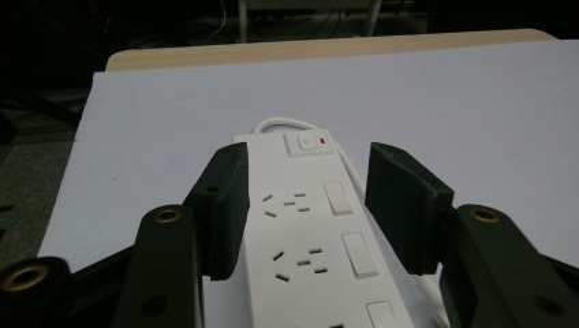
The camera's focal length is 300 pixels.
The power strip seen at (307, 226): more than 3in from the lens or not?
yes
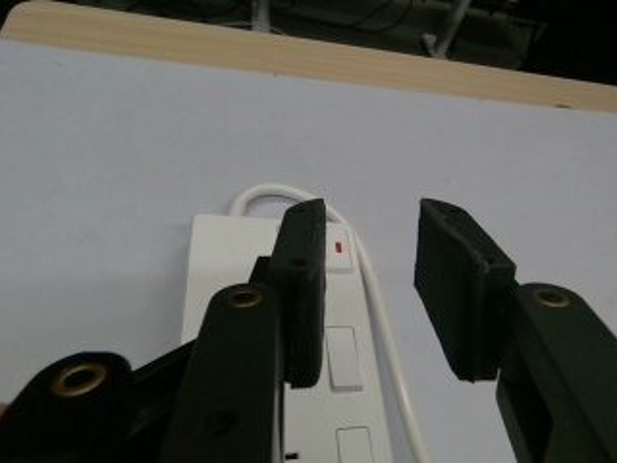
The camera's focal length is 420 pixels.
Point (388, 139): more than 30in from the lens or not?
no
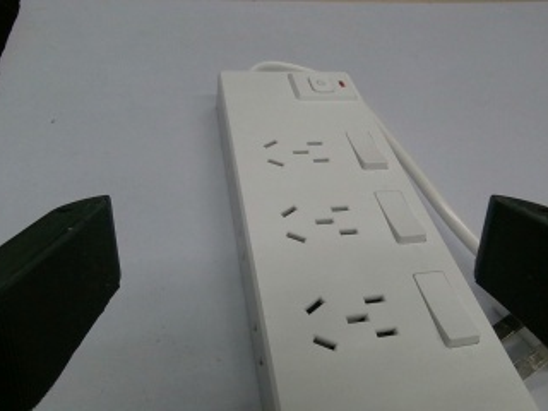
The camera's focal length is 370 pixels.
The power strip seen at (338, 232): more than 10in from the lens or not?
no
